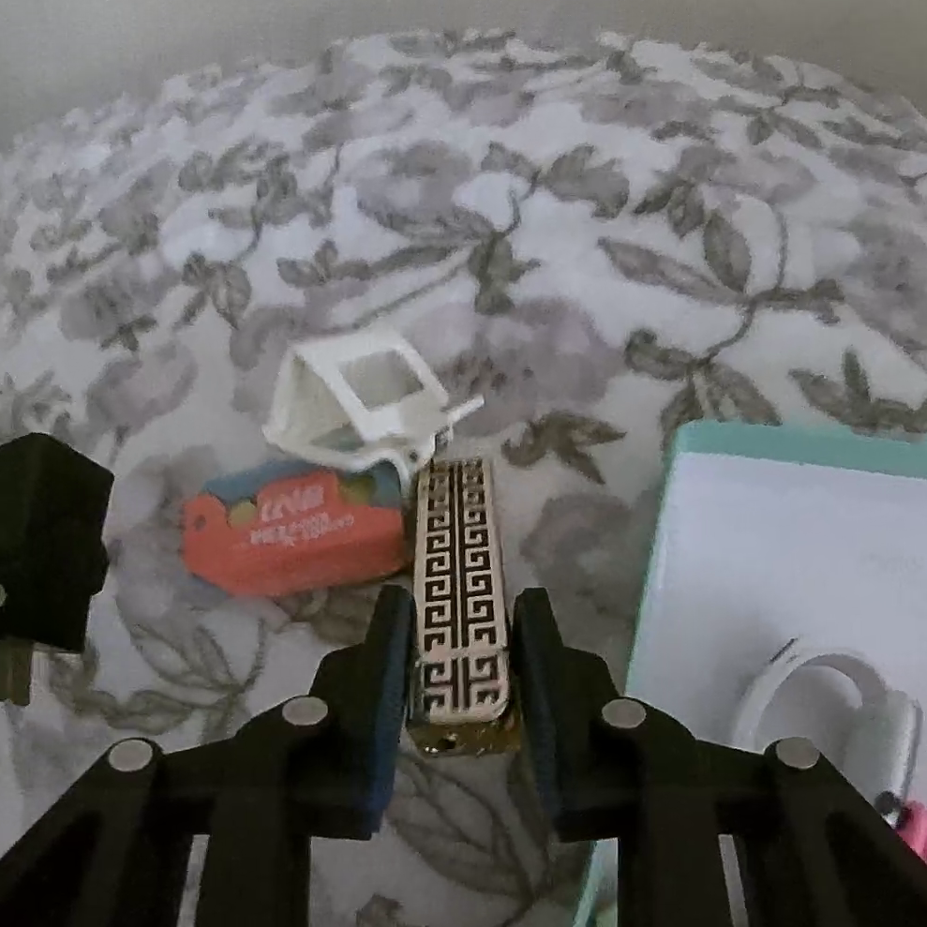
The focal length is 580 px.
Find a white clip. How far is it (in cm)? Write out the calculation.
Location: (359, 402)
Edges: (279, 370), (450, 431)
Span in pixels = √((450 - 279)² + (431 - 370)²) = 182 px
Actual span ≈ 5.0 cm
Distance from the camera = focal length × actual span / span in pixels = 580 × 5.0 / 182 = 15.9 cm
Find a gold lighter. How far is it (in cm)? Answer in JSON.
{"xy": [463, 690], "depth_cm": 10.1}
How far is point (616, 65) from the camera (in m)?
0.278
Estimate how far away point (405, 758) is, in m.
0.142
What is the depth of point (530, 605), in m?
0.113
